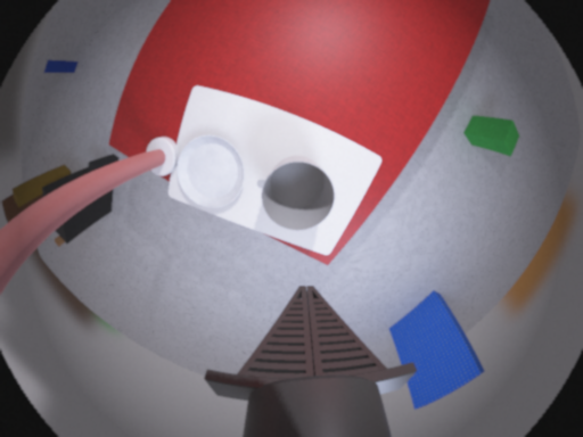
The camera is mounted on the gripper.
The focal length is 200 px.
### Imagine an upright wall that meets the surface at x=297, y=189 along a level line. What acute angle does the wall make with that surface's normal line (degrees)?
Around 0°.

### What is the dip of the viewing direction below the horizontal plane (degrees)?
Around 64°.

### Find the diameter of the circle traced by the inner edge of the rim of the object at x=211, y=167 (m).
Around 0.157 m.

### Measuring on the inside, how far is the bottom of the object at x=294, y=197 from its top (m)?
Around 0.090 m.

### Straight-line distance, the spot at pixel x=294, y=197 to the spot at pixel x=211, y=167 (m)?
Around 0.192 m.

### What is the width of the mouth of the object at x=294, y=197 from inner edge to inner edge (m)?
Around 0.120 m.

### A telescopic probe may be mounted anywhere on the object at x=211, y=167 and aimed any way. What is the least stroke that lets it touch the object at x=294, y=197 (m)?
Around 0.050 m.

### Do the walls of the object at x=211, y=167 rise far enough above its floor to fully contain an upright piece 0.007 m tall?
Yes.

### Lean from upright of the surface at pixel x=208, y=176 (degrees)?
Around 90°.

